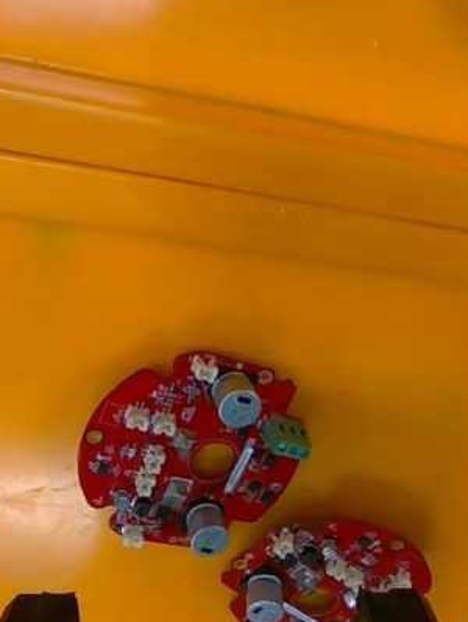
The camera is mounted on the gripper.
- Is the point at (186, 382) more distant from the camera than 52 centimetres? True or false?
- false
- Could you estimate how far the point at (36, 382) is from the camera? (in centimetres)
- 23.6 centimetres
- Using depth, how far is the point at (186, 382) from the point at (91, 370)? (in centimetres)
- 3.8 centimetres
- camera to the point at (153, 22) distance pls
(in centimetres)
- 19.9 centimetres
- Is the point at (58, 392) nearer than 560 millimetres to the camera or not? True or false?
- true
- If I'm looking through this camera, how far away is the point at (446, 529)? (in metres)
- 0.280 metres
